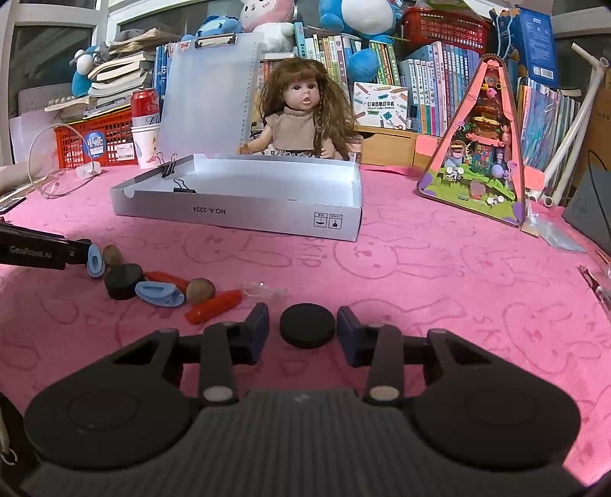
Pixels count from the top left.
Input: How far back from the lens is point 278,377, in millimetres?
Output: 138 millimetres
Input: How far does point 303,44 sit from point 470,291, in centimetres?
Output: 60.8 centimetres
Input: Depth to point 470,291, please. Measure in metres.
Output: 0.209 metres
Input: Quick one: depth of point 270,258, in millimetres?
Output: 244 millimetres
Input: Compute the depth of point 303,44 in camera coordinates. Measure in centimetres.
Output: 53.6 centimetres
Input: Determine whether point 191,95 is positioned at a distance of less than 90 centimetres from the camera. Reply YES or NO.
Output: YES
